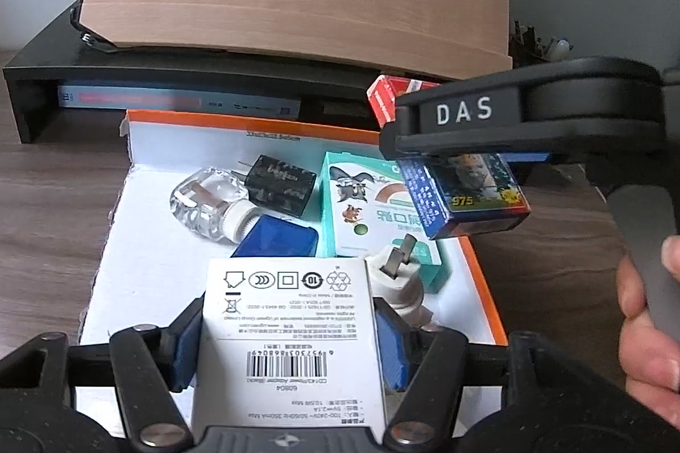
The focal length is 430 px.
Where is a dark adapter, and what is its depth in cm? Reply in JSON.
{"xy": [280, 186], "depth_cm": 29.3}
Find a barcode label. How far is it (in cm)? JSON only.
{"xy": [261, 363], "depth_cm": 12.2}
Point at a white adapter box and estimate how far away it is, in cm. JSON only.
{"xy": [290, 332], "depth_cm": 12.9}
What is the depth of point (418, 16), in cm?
33.3
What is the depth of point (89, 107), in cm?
36.9
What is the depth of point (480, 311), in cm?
22.0
